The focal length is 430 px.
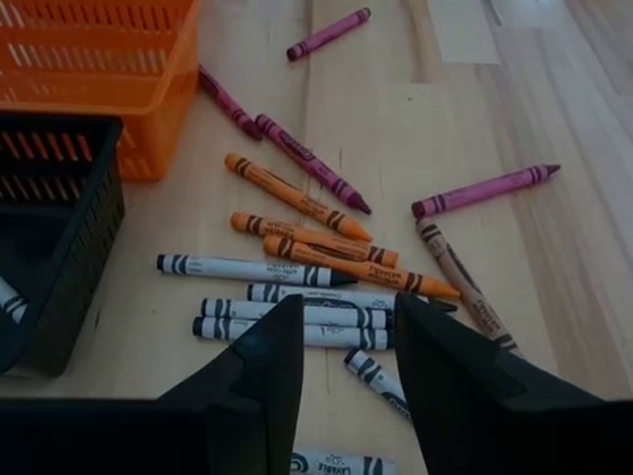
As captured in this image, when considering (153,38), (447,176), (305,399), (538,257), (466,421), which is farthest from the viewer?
(153,38)

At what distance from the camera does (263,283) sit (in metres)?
0.197

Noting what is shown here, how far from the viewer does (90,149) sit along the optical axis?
0.191 m

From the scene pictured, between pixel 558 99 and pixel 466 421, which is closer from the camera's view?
pixel 466 421

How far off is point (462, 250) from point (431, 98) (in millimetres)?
117

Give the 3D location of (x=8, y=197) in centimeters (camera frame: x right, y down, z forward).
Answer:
(-15.7, -2.0, 21.3)

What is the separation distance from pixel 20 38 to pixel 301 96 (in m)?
0.180

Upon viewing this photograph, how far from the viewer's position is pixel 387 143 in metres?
0.254

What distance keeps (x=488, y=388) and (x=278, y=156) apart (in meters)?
0.201

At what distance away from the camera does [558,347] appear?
184 mm

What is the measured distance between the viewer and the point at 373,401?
6.65 inches

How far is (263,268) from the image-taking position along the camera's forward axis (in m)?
0.195

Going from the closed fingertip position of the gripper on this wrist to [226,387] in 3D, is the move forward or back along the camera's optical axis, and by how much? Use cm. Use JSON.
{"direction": "back", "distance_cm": 4.8}

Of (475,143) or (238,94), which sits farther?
(238,94)

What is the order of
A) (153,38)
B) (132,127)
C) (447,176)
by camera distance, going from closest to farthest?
(132,127), (447,176), (153,38)

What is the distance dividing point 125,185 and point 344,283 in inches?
5.13

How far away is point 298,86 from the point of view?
0.925ft

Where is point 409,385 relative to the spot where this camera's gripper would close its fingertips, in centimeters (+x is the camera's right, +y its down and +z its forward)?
(1.1, 1.3, -1.6)

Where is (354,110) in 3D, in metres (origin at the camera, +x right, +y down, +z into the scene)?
(0.023, -0.080, 0.270)

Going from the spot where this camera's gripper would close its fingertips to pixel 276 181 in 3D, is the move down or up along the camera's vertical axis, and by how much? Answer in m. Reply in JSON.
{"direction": "up", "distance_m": 0.048}

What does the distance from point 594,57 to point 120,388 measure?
36.6cm

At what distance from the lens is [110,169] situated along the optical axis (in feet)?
0.574

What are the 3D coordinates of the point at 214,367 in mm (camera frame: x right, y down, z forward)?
(-16, 21, 68)

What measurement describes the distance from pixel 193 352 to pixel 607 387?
17.0 centimetres

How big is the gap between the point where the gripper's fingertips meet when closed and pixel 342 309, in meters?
0.076

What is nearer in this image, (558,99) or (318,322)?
(318,322)

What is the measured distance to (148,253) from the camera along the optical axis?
205 millimetres
